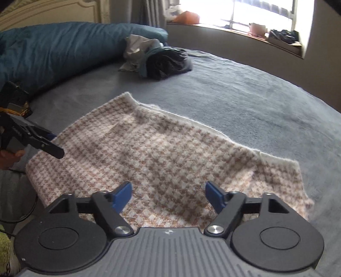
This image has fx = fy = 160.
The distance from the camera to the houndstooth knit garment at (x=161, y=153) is 215 millimetres.
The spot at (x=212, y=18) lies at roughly 1552 millimetres from the camera.
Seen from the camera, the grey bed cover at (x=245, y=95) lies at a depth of 450 millimetres.
